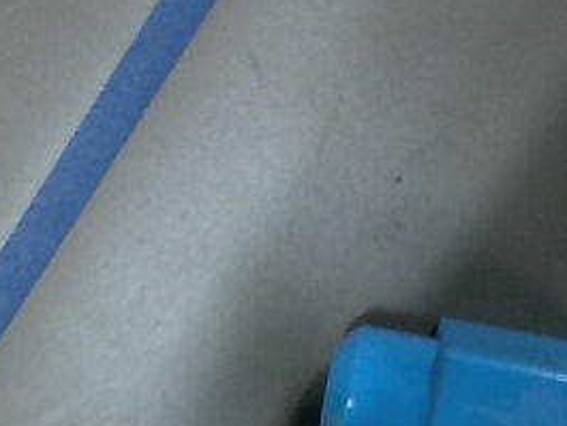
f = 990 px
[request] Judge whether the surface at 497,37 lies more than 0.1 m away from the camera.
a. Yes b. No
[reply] a. Yes
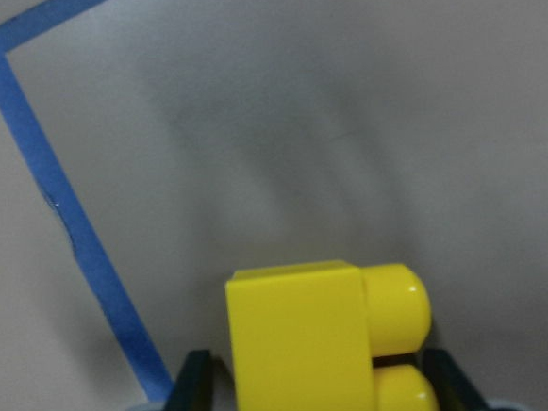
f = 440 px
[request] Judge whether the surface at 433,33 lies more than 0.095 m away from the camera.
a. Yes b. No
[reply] a. Yes
